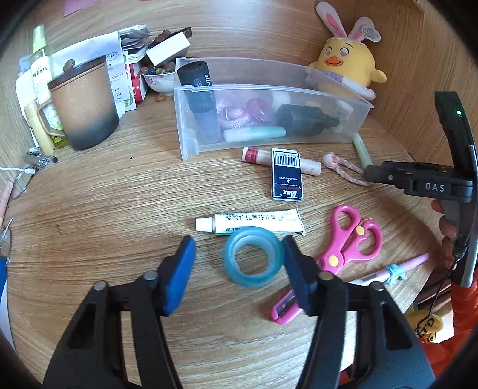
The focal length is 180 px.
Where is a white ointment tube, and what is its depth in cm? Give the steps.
Position in the image: (251, 223)
Edges: (195, 221), (302, 222)
Span in the image = sqrt((302 - 195)^2 + (222 - 221)^2) = 107 px
Physical span: about 8.2 cm
Depth = focal length * physical span / span in the image = 180 * 8.2 / 107 = 13.8 cm
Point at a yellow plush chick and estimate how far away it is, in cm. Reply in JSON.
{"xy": [346, 63], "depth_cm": 26.4}
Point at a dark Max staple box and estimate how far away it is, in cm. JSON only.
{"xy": [287, 174], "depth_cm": 16.2}
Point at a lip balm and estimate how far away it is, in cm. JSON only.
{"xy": [254, 156], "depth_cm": 17.8}
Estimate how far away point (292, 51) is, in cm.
34.3
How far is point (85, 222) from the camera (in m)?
0.124
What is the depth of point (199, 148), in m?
0.183
